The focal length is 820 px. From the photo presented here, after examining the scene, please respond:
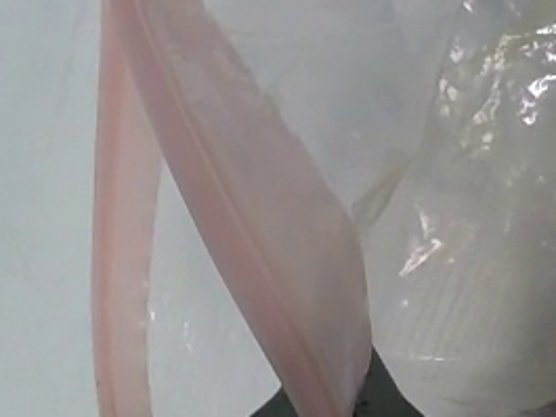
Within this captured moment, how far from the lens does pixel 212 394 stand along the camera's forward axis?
0.320 meters

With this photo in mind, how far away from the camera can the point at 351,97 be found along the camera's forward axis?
0.935ft

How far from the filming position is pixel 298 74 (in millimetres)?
288

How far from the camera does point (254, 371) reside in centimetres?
31.5

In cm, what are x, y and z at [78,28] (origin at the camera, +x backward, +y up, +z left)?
(-32.7, 7.1, 7.8)

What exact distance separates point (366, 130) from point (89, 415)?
166 millimetres

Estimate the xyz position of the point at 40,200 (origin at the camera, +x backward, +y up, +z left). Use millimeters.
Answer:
(-338, 4, 98)

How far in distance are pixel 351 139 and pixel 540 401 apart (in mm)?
112

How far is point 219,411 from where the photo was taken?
318 millimetres

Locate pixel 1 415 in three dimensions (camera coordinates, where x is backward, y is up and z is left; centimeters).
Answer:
(-34.7, -8.9, 12.0)

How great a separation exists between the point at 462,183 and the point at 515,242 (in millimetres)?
27

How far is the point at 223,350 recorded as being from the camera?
1.050 ft

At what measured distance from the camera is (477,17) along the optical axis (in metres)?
0.278

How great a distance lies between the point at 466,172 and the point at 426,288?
42mm

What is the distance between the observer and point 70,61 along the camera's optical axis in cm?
33.0

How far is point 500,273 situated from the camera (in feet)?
0.896
